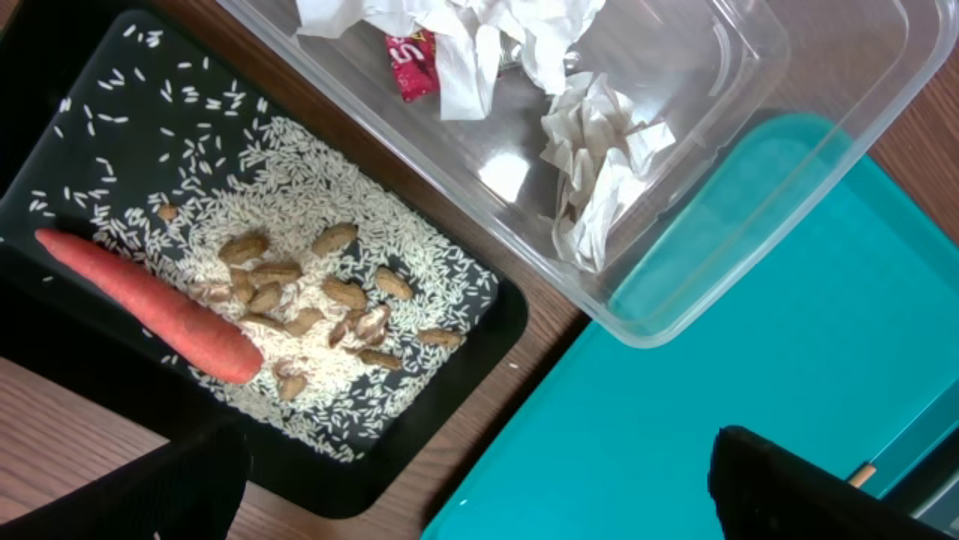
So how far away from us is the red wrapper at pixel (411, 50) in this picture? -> approximately 22.5 centimetres
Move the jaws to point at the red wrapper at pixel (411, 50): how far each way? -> left: 3.2 centimetres; up: 6.5 centimetres
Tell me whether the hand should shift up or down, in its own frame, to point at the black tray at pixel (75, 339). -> down
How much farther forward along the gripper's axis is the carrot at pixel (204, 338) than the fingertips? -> approximately 15.4 centimetres
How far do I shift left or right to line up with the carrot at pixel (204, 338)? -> left: 15.3 centimetres
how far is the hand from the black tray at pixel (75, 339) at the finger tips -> approximately 28.9 centimetres
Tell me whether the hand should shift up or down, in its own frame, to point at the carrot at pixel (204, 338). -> down
